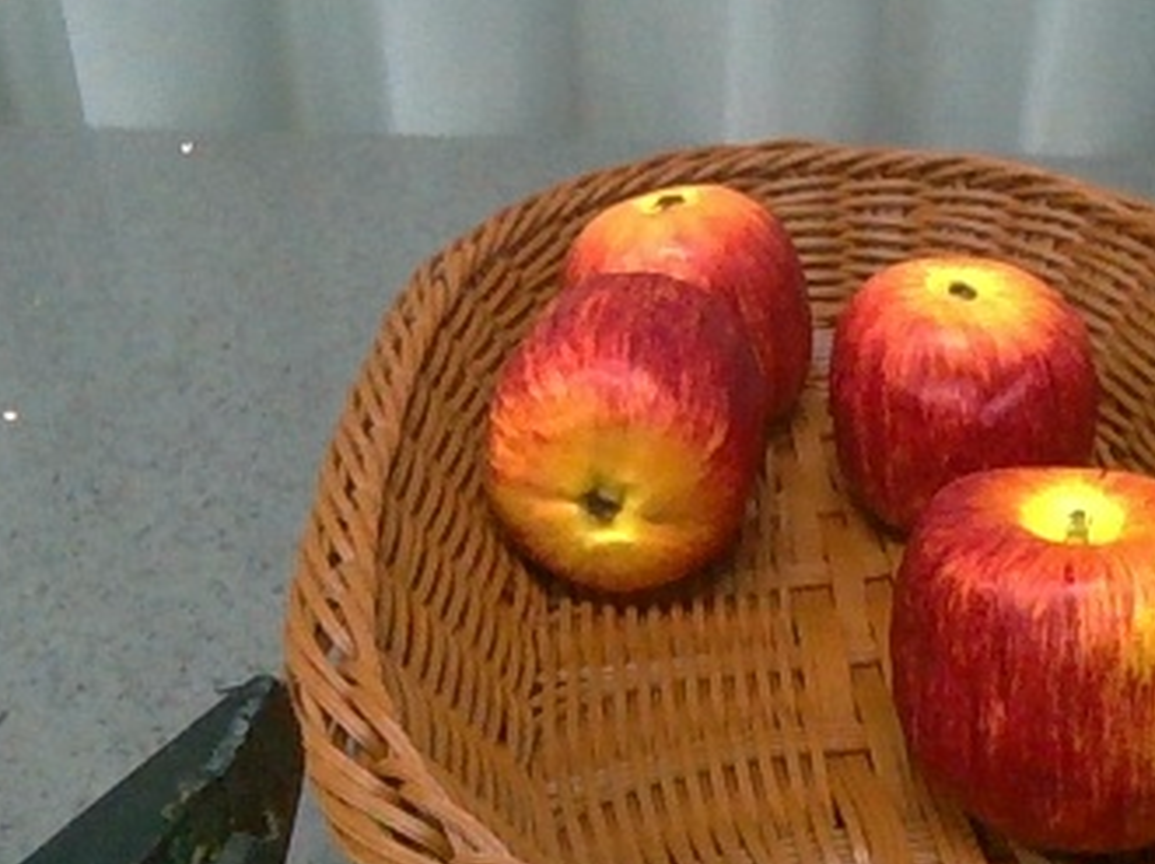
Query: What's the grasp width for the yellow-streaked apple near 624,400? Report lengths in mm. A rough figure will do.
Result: That'd be about 63 mm.
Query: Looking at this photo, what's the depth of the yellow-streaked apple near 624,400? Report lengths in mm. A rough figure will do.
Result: 305 mm or so.
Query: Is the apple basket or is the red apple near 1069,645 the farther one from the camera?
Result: The apple basket, by depth.
